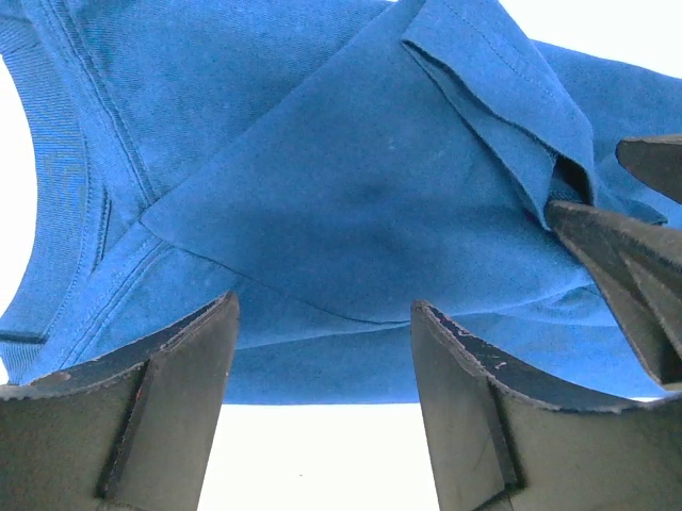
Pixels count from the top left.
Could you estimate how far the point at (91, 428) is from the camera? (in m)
0.06m.

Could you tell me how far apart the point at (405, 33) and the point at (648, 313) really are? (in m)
0.14m.

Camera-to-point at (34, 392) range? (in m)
0.06m.

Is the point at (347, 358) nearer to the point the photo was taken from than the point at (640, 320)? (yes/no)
No.

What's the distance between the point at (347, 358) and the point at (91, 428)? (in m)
0.15m.

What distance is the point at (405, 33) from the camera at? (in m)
0.16m.

